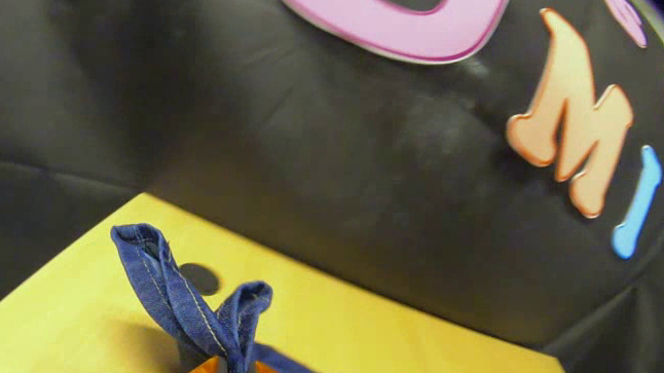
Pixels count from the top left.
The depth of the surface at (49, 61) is 9.5 in.
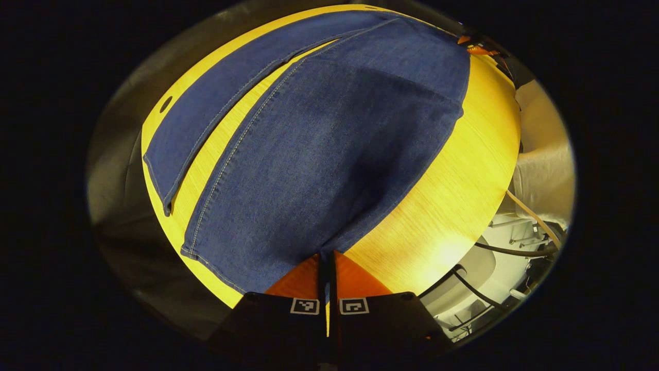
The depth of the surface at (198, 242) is 6.2 in.
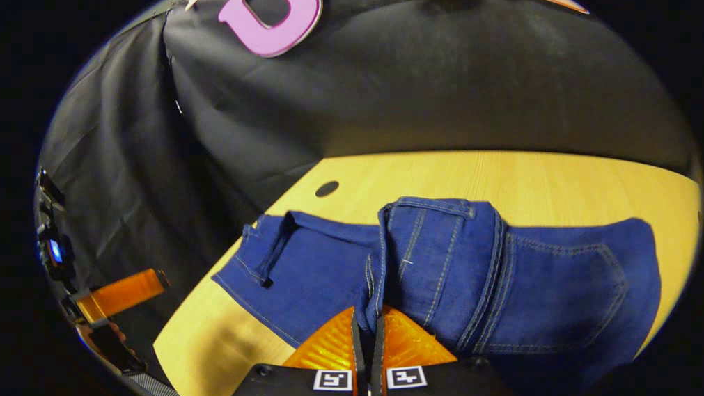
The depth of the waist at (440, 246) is 6.3 in.
